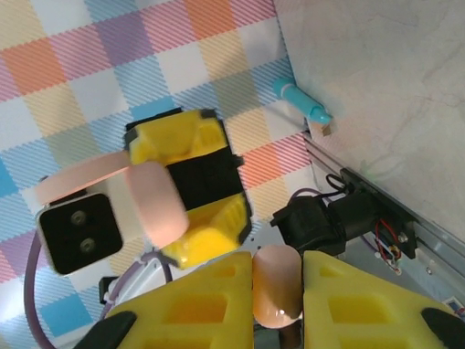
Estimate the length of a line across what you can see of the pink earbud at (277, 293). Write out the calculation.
Physical span ≈ 2.0 cm
Edge pixels: (277, 245), (277, 328)
Span in pixels = 328 - 245 = 83 px
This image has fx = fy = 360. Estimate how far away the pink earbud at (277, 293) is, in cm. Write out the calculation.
Distance from the camera = focal length · physical span / span in pixels = 360 · 2.0 / 83 = 8.7 cm
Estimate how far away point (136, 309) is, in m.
0.06
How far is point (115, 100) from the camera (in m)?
0.72
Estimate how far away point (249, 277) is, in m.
0.08
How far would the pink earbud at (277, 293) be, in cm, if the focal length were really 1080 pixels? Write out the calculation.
Distance from the camera = focal length · physical span / span in pixels = 1080 · 2.0 / 83 = 26.0 cm
